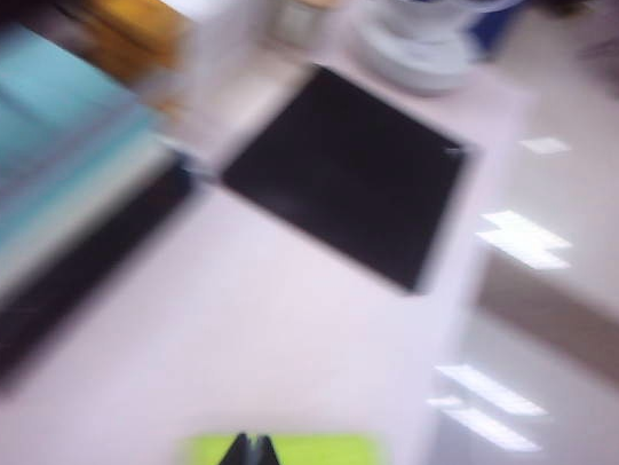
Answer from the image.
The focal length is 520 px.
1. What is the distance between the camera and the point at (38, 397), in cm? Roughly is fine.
40
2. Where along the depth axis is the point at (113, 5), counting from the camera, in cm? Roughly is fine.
51
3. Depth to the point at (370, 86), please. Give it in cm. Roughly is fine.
79
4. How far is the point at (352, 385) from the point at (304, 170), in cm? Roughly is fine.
27
